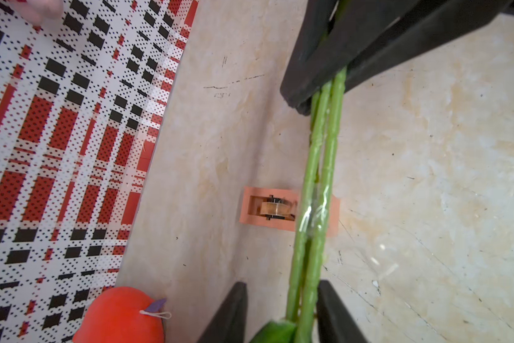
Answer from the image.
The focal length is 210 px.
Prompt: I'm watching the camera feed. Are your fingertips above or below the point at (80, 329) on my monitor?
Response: Above.

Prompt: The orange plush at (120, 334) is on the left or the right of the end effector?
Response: Left.

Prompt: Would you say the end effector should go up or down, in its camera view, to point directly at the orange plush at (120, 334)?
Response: Down.

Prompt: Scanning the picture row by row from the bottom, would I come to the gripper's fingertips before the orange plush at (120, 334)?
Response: No.

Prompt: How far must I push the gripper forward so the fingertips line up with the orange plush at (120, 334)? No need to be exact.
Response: Roughly 9 cm.

